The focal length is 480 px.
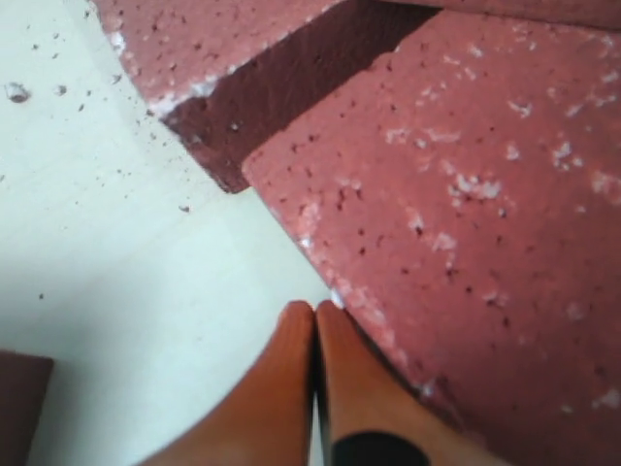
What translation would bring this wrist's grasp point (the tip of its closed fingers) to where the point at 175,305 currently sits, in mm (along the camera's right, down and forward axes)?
(-43, -2, 30)

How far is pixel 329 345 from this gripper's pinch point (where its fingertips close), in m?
0.028

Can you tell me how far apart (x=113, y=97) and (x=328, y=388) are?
0.153 metres

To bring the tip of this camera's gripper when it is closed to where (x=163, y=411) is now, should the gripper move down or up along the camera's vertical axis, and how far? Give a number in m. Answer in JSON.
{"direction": "down", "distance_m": 0.025}

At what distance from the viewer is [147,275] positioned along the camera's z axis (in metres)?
0.156

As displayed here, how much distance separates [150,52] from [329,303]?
7.8cm

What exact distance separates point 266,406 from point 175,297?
0.283ft

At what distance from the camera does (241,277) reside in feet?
0.490

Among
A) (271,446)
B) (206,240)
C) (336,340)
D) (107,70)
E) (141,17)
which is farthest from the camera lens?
(107,70)

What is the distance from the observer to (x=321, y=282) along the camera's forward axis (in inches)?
5.67

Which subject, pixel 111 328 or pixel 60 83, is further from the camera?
pixel 60 83

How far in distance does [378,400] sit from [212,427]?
2.6 cm

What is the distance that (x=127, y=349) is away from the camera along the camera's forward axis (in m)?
0.147

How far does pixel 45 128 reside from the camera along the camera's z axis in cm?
18.8

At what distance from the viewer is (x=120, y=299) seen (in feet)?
0.506

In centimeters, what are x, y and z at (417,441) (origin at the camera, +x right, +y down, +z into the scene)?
(1.4, 3.0, 6.3)

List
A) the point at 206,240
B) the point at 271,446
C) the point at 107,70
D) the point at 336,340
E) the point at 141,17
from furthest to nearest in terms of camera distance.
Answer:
the point at 107,70 → the point at 206,240 → the point at 141,17 → the point at 336,340 → the point at 271,446

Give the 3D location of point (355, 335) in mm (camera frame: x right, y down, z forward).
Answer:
(9, 25, 97)

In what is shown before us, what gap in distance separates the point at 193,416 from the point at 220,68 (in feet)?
0.312

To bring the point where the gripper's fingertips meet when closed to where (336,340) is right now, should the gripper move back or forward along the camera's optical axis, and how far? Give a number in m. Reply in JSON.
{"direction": "back", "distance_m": 0.025}

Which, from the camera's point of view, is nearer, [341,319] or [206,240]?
[341,319]

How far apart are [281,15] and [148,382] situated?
0.109 m

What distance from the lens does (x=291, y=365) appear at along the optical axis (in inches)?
3.35

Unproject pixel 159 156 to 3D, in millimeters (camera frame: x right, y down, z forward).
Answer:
(-54, -20, 173)

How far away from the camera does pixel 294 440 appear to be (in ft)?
0.206

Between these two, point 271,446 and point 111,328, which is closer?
point 271,446

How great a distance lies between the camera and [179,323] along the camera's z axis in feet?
0.483
